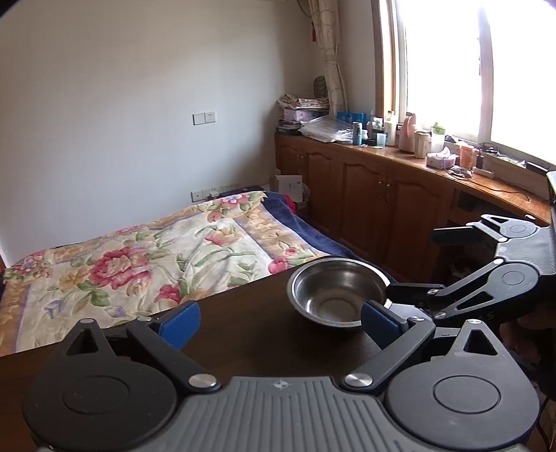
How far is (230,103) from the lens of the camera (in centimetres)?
192.8

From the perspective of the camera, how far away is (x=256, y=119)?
82.11 inches

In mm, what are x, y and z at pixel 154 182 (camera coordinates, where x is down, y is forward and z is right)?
(-349, 1870, -952)

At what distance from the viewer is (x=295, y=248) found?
3.269 feet

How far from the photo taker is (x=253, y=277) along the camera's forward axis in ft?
2.801

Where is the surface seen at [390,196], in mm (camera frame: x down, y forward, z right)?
(-169, 1341, 611)

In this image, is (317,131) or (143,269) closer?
(143,269)

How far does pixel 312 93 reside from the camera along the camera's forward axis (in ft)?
7.253

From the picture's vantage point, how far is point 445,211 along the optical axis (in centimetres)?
105.4

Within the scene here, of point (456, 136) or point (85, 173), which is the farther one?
point (85, 173)

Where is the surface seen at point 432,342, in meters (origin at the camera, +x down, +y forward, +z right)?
(0.042, 0.077, 0.056)

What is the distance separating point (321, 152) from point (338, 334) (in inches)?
63.34

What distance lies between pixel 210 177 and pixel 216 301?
185.9 cm

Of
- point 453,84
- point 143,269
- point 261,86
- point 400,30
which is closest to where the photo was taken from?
point 143,269

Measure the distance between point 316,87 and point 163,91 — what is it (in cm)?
130.4

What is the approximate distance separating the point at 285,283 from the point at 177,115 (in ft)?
5.979

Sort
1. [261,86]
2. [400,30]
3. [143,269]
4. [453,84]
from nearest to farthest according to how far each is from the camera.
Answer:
1. [143,269]
2. [453,84]
3. [400,30]
4. [261,86]

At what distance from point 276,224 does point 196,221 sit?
38.6 cm

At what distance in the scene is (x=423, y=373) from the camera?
54 mm

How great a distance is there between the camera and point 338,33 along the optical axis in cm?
164.9

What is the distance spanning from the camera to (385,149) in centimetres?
145.9

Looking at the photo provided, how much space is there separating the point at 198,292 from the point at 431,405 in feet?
2.690

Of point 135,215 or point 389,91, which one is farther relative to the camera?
point 135,215
